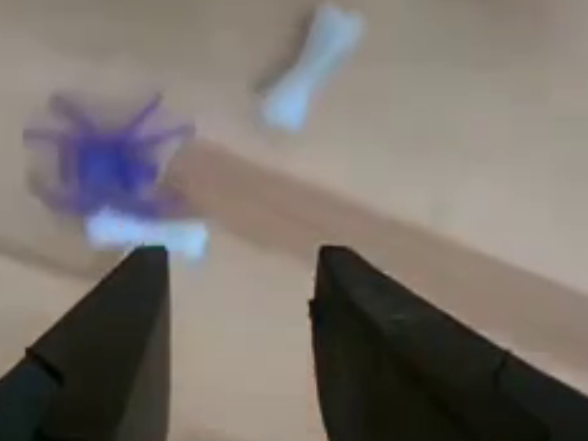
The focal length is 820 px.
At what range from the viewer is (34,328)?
18.2 centimetres

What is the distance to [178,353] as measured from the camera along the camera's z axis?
190 millimetres

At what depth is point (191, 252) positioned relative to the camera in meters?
0.174

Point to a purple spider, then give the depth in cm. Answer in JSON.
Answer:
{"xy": [102, 158], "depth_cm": 16.0}

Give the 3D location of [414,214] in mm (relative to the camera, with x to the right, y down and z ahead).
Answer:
(24, -2, 176)

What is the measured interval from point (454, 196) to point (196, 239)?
0.054m

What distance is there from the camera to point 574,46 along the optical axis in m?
0.159

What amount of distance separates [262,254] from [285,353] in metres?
0.029

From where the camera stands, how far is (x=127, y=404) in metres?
0.065

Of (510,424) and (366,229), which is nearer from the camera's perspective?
(510,424)

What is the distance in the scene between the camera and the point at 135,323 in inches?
3.18

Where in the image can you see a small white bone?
[143,234]

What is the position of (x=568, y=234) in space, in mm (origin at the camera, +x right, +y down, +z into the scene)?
(57, 2, 183)

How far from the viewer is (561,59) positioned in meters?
0.160

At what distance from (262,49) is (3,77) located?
0.049 meters

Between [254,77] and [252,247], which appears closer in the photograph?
[254,77]

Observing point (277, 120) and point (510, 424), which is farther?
point (277, 120)

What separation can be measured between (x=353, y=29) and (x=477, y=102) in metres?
0.030

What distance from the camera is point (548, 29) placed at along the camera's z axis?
0.157 m
